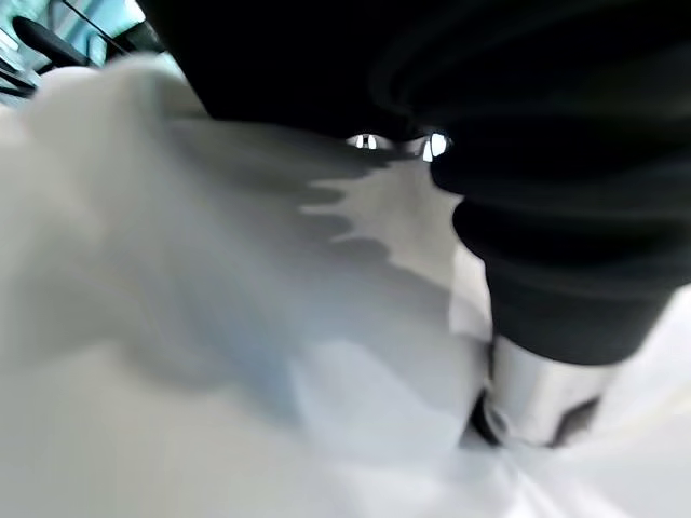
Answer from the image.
The surface at (248, 472) and the surface at (558, 182): which is further from the camera?
The surface at (248, 472).
From where this photo was taken, how far away is the surface at (332, 489), in inches? Roughly is fine.
4 in.
Let me check the distance from the surface at (558, 182) to the surface at (248, 472). Give it in inches. Roughly is fine.
4 in.
